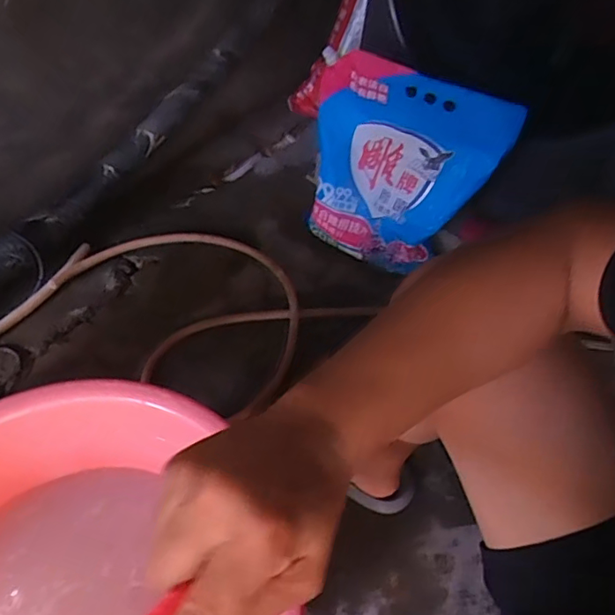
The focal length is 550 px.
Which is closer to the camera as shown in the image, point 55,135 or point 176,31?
point 55,135

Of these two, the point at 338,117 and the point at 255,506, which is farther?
the point at 338,117

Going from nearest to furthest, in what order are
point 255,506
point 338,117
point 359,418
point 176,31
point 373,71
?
1. point 255,506
2. point 359,418
3. point 373,71
4. point 338,117
5. point 176,31

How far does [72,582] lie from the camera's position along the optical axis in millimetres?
629

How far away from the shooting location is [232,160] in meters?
1.363

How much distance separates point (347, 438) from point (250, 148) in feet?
3.858

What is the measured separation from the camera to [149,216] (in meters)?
1.207

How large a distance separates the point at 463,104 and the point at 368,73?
17.3 centimetres

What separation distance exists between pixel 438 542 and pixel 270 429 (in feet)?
2.212

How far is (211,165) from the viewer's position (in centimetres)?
133.1

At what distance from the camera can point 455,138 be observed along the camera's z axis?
38.77 inches

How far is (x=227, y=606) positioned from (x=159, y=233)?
1067mm

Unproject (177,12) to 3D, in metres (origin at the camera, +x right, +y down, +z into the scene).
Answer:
(-0.278, -0.629, 1.169)

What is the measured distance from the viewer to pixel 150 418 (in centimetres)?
63.4

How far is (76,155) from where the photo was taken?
3.398 feet

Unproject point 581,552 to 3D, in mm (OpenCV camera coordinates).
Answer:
(219, 197, 439)

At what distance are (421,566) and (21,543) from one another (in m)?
0.562

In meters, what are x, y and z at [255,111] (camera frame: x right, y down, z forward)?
(-0.128, -0.480, 1.341)

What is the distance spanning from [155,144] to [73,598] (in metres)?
0.821

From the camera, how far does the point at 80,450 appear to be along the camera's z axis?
647mm

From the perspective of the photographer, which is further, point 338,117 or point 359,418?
point 338,117

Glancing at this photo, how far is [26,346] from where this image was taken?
1038 mm

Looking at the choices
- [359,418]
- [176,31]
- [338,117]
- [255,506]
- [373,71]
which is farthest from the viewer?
[176,31]
